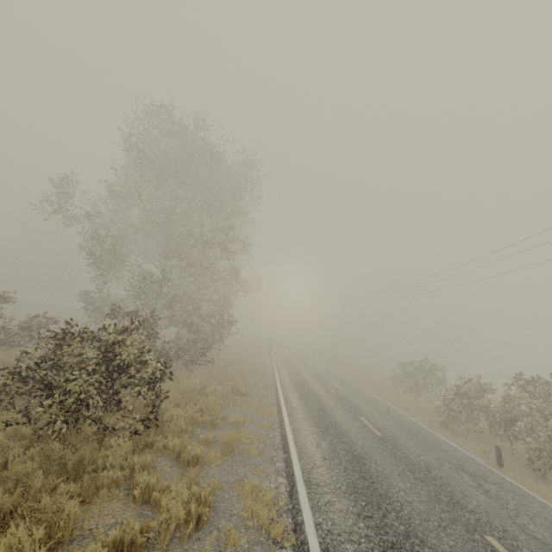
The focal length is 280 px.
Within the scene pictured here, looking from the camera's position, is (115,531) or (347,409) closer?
(115,531)

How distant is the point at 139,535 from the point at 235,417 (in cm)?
576

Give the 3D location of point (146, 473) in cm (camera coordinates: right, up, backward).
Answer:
(-242, -369, -514)

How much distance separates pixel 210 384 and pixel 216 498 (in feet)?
27.6

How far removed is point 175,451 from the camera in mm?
6734

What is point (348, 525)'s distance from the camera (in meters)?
5.12

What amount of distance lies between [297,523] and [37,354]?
739cm

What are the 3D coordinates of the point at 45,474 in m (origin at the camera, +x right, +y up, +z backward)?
(-4.15, -3.57, -4.96)

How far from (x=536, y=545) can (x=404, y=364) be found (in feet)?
77.4

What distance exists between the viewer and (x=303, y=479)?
6559 mm

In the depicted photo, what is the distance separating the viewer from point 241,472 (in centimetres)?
666

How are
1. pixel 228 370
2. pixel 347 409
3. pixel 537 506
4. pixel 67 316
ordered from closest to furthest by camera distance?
1. pixel 537 506
2. pixel 347 409
3. pixel 228 370
4. pixel 67 316

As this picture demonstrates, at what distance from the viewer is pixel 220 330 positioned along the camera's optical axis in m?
21.7

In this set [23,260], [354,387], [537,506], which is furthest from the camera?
[23,260]

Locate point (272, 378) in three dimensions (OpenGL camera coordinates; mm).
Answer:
(-283, -7453, -20125)

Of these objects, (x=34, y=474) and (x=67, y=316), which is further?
(x=67, y=316)

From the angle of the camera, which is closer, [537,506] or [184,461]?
[184,461]

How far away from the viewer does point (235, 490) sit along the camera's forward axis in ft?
19.3

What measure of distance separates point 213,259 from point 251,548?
14.5m

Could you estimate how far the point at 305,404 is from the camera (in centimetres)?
1338

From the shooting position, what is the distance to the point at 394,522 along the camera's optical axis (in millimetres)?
5414

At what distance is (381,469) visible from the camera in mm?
7629
